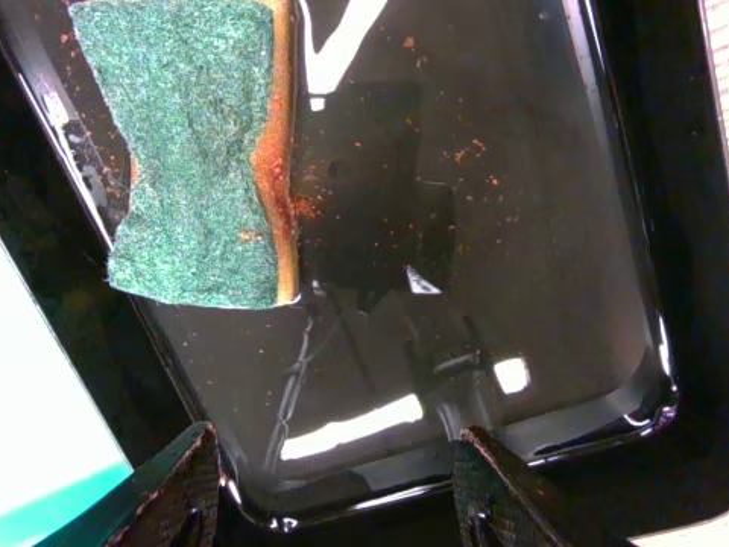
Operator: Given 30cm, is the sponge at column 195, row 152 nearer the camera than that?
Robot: Yes
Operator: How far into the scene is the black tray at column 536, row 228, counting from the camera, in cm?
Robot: 17cm
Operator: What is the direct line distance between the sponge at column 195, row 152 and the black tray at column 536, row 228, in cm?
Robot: 11cm
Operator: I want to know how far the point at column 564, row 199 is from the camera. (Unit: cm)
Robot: 17cm
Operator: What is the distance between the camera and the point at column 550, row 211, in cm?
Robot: 17cm
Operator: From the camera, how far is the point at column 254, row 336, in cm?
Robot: 18cm
